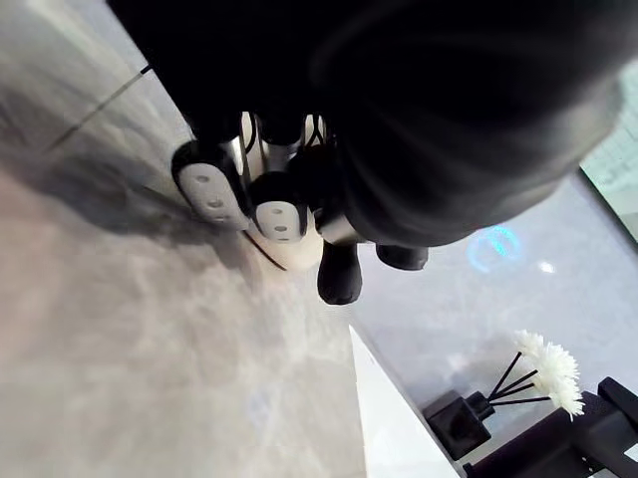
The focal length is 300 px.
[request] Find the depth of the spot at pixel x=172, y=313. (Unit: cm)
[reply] 7.5 cm
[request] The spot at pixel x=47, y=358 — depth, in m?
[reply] 0.063 m
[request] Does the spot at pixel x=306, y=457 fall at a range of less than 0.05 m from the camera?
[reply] No
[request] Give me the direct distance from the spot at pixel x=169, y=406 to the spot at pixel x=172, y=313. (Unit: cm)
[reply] 2.2 cm
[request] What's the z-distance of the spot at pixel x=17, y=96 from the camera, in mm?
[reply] 74 mm
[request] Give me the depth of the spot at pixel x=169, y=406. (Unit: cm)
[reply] 6.1 cm
